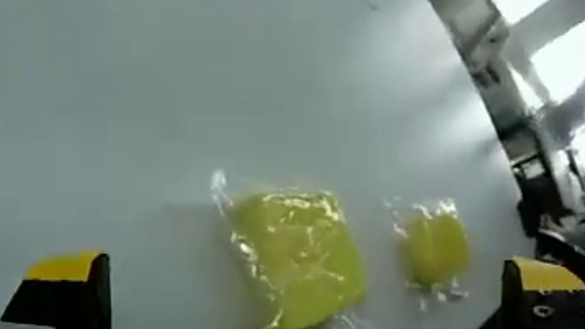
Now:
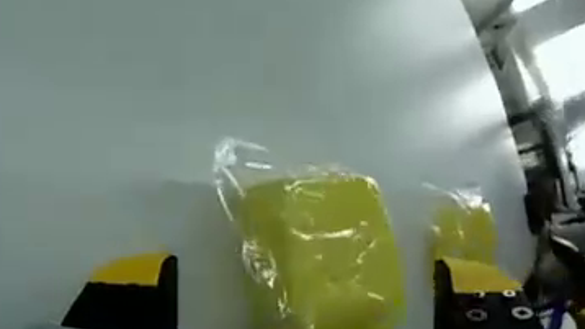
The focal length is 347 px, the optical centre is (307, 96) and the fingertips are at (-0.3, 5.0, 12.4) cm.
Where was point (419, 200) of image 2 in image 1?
[389, 211]
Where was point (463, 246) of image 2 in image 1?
[433, 248]
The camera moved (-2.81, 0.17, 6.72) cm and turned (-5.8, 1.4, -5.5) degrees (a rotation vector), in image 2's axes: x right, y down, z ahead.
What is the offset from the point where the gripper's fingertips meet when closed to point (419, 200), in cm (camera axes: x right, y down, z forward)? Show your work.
Match in image 1: (389, 211)
Lens distortion: small
With the camera's turn undone = (389, 211) rotated by (5.8, -1.4, 5.5) degrees = (369, 179)
Disparity in x = 369 - 419 = -50 px
Pixels from centre = 369 - 307 = 62 px
Depth = (focal length * move right - pixels from centre * move ahead) / disparity = (347 * (-2.81) - 62 * 6.72) / (-50) = (-975.07 - 416.64) / (-50) = -1391.71 / (-50) = 27.8 cm
Right of the camera: about 9.6 cm
Down from the camera: about 8.9 cm
Offset = (right, down, depth) - fingertips = (9.6, 8.9, 27.8) - (-0.3, 5.0, 12.4) = (9.9, 3.9, 15.4) cm
Would the fingertips close on that exact spot? no
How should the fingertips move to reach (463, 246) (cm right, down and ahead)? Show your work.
Match in image 1: (433, 248)
Lens distortion: too large to triangulate
Depth: about 24.4 cm
Right of the camera: about 12.8 cm
Down from the camera: about 12.2 cm
Offset = (right, down, depth) - fingertips = (12.8, 12.2, 24.4) - (-0.3, 5.0, 12.4) = (13.1, 7.2, 12.0) cm
Would the fingertips close on that exact spot? no
